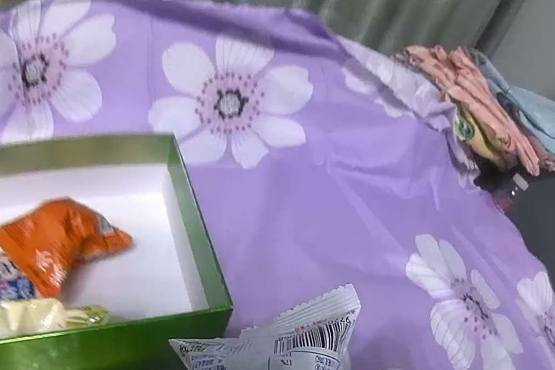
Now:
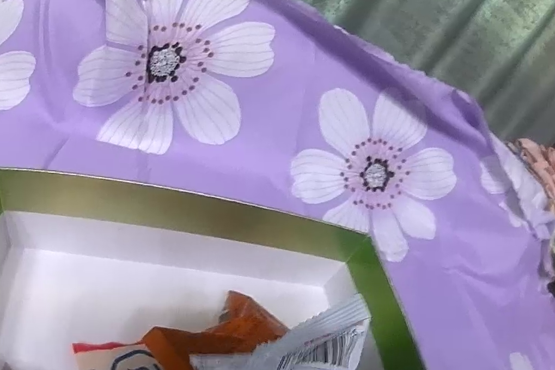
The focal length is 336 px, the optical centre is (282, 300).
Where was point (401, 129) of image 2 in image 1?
[245, 59]
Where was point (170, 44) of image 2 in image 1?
[35, 55]
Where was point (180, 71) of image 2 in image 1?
[48, 73]
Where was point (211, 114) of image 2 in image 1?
[77, 97]
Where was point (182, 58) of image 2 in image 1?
[47, 62]
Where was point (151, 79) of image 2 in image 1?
[27, 86]
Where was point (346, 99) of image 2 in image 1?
[186, 50]
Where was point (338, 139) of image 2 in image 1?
[186, 84]
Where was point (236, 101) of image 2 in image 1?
[94, 80]
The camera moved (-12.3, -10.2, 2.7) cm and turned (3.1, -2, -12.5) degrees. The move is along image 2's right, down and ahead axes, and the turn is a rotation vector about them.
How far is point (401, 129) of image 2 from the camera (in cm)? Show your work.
In image 1: (245, 59)
Lens distortion: too large to triangulate
Depth by eye ≈ 38.8 cm
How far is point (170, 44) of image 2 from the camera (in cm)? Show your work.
In image 1: (35, 55)
Lens distortion: too large to triangulate
Depth by eye ≈ 26.5 cm
